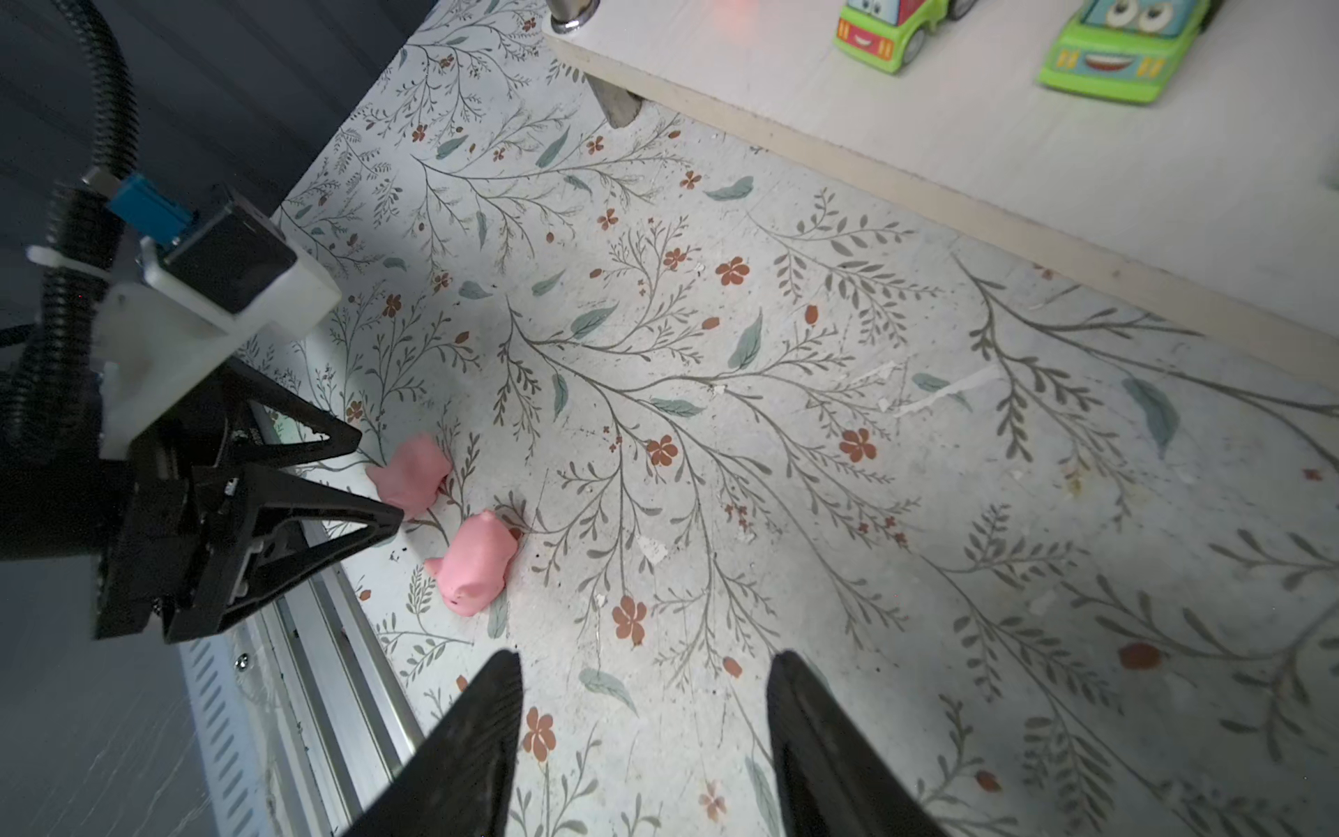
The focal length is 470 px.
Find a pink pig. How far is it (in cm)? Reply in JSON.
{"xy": [471, 570], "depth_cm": 22.4}
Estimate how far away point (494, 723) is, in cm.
7.8
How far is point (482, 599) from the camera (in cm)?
22.8
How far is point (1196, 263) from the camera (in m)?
0.119
